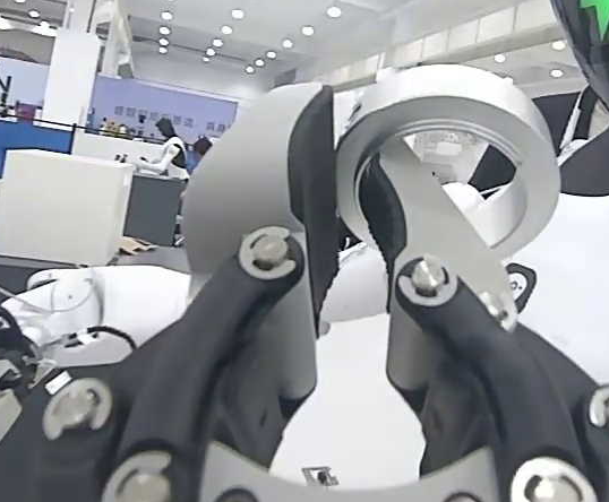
Question: Who's closer to the camera, the spot at 44,358 or the spot at 257,40?
Answer: spot at 44,358

Question: Could you check if the spot at 271,176 is closer to the camera than 0.063 m?
Answer: no

Question: Tell me the distance from the camera to the spot at 129,396. In m, please.
Answer: 0.08

Question: I'm wondering how far the spot at 37,225 is from the spot at 271,176. In m, please.
Answer: 1.37

Question: Please identify which of the spot at 91,159 and the spot at 336,48 is nearest the camera.
Answer: spot at 91,159

Question: Camera-to-spot at 37,225 range, in m?
Answer: 1.32

Question: I'm wondering how far the spot at 336,48 is from the spot at 91,159. In m, please.
Answer: 7.98

